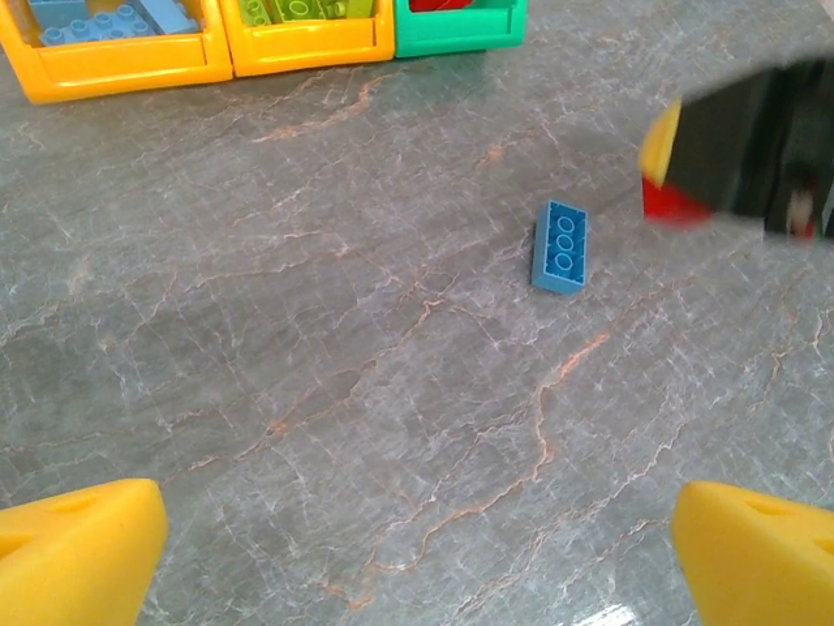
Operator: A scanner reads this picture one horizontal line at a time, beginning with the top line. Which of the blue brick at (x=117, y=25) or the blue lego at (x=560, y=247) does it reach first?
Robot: The blue brick
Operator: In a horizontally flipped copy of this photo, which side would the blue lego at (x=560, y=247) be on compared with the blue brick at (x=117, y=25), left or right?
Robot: Left
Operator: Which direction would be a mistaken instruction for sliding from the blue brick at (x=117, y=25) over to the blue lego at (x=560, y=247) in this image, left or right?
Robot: Left
